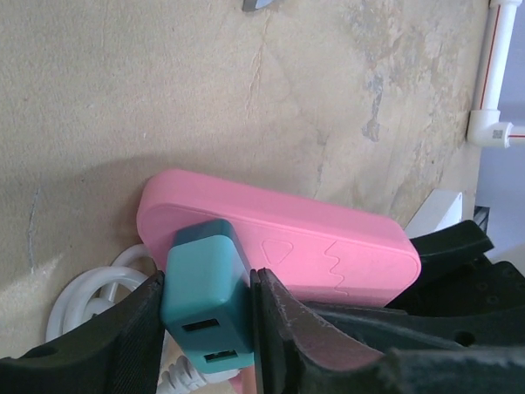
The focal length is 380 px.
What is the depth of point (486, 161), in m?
0.624
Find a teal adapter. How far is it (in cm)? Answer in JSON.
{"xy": [205, 307], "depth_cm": 12.4}
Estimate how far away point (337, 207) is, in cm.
18.2
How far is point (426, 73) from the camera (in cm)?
38.6
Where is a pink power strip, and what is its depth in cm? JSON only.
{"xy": [338, 252], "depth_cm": 16.8}
